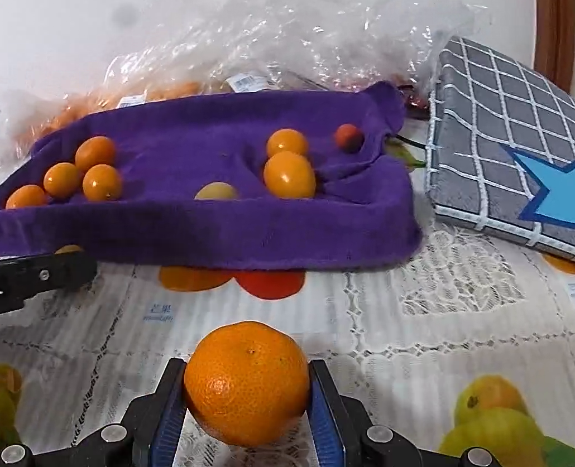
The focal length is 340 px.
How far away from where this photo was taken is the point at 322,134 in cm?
30.9

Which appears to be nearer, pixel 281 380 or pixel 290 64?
pixel 281 380

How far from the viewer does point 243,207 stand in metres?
0.169

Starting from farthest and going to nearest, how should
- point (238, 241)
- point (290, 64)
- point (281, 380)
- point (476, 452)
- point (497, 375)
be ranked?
point (290, 64), point (238, 241), point (497, 375), point (281, 380), point (476, 452)

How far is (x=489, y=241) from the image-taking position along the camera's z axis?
0.195 meters

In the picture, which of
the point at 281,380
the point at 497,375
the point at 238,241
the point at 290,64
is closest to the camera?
the point at 281,380

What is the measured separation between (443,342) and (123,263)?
0.185 meters

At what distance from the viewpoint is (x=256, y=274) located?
18.4 cm

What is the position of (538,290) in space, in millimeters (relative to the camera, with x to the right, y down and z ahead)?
(149, 26, 160)

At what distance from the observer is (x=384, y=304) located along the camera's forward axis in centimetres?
16.3

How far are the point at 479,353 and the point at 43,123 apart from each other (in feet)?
1.765

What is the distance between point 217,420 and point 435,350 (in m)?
0.102

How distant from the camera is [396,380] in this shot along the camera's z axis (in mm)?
129

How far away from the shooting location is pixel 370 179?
0.698 feet

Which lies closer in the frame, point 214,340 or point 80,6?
point 214,340

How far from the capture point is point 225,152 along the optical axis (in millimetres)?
292

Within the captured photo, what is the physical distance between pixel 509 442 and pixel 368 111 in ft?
0.864

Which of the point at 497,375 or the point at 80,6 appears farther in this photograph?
the point at 80,6

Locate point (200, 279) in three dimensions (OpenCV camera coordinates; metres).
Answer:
(-0.048, 0.025, 0.183)

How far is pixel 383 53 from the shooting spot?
12.77 inches

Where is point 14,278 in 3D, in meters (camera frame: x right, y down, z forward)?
(-0.102, 0.013, 0.098)

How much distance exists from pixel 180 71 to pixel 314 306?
1.276 feet

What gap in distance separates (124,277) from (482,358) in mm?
198
